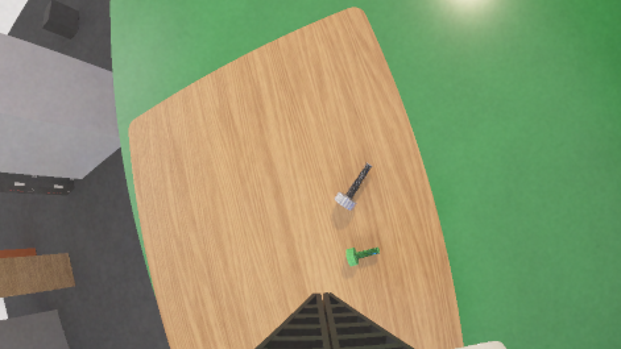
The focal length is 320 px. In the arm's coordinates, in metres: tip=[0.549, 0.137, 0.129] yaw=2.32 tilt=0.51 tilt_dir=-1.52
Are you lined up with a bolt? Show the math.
Bolt: at (359, 254)
Going straight down, the gripper lands at: (359, 265)
Offset right in the picture ≈ 0.000 m
Offset up in the picture ≈ 0.009 m
Picture right, in the arm's axes = (cos(yaw), sin(yaw)) = (cos(2.32), sin(2.32)) = (-0.681, 0.732)
Picture up, in the arm's axes = (-sin(yaw), cos(yaw)) = (-0.732, -0.681)
Move = offset right · picture right + offset up · picture up = 0.000 · (-0.681, 0.732) + 0.009 · (-0.732, -0.681) = (-0.007, -0.006) m
New position = tip + move = (0.549, 0.137) + (-0.007, -0.006) = (0.542, 0.131) m
Distance to move = √((-0.007)² + (-0.006)²) = 0.009 m
Lined up (within 0.02 m)? 0.009 < 0.02, so yes
